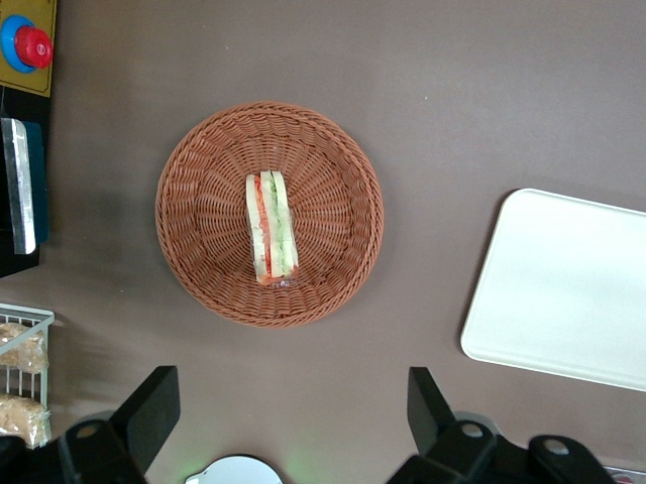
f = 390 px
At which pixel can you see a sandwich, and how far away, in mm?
(271, 241), 461 mm

